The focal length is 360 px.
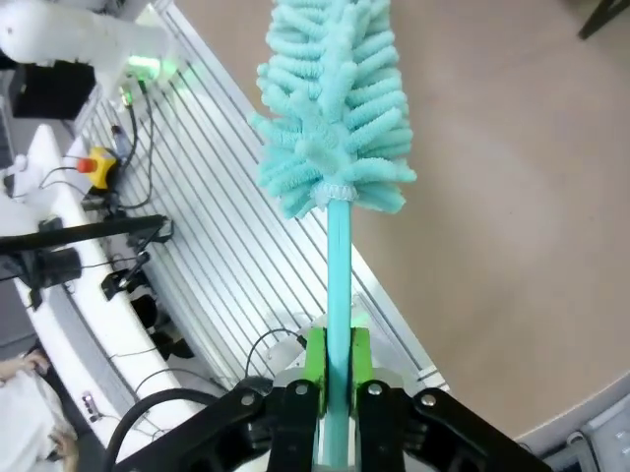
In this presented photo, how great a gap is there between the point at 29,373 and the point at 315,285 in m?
1.361

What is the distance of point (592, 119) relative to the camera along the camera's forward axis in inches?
11.82

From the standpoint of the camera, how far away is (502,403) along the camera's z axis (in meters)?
0.390

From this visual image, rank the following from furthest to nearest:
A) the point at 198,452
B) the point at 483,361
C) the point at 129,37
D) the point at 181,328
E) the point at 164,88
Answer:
the point at 181,328 > the point at 164,88 > the point at 129,37 > the point at 483,361 > the point at 198,452

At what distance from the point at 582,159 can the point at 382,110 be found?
0.337m

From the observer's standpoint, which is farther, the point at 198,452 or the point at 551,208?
the point at 551,208

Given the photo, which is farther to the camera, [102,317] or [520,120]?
[102,317]

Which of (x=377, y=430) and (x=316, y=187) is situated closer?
(x=377, y=430)

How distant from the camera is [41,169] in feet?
2.423

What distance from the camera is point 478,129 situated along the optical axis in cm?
35.7

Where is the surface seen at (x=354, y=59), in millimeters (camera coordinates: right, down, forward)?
(17, -76, 132)

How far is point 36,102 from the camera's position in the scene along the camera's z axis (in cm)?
153.5

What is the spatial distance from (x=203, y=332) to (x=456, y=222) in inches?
23.03

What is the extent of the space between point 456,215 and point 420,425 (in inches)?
13.03

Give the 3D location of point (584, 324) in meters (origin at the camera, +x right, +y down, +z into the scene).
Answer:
(0.330, 0.100, 0.337)

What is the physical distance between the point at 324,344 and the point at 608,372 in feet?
1.473

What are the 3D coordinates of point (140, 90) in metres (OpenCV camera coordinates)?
(-0.372, -0.327, 0.651)

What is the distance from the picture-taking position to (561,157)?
0.324 m

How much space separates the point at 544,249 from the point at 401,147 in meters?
0.314

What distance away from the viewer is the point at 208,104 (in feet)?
2.131

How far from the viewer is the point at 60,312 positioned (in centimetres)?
79.8

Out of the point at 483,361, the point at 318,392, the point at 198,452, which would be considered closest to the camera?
the point at 198,452

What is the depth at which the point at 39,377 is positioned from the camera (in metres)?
1.104
